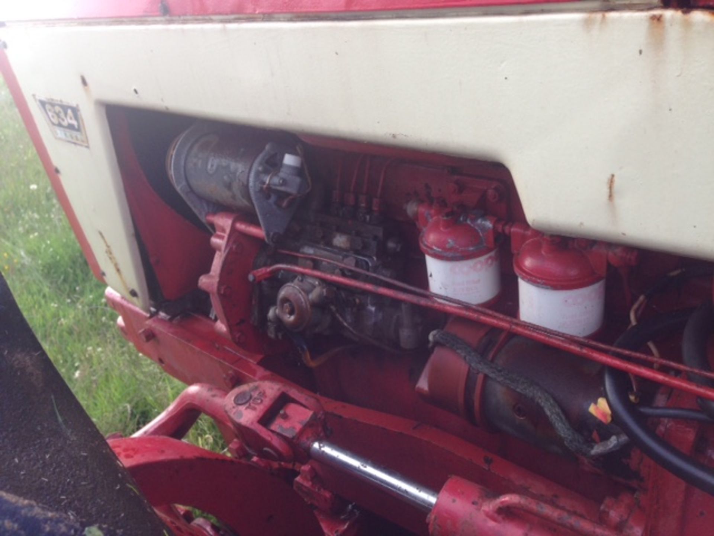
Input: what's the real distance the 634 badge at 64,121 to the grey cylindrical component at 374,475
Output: 67 cm
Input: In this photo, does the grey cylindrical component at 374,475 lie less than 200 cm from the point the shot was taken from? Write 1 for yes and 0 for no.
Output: 1
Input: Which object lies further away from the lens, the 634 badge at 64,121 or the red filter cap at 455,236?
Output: the 634 badge
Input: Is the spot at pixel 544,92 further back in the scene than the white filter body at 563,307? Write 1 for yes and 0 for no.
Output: 0
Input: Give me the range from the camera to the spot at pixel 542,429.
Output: 119 cm
